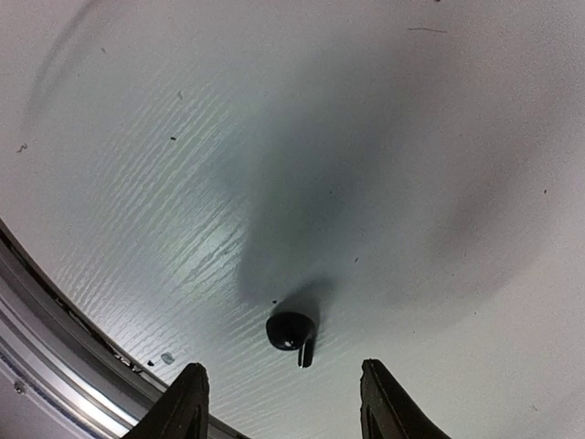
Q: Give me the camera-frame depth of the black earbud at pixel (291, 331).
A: Roughly 11.2 centimetres.
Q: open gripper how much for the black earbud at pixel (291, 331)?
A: Roughly 1.6 centimetres.
